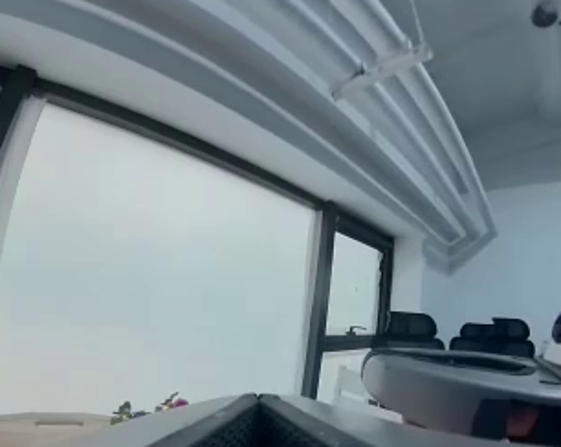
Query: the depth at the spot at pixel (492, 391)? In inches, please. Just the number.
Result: 3.6
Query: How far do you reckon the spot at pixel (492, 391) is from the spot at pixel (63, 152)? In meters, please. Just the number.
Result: 1.206
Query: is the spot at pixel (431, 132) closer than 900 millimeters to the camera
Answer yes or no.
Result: no
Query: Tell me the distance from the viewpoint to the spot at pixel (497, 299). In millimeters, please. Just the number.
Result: 2275
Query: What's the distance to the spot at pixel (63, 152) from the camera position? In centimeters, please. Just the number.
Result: 83.9
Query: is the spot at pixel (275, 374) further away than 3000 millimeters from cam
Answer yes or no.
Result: no
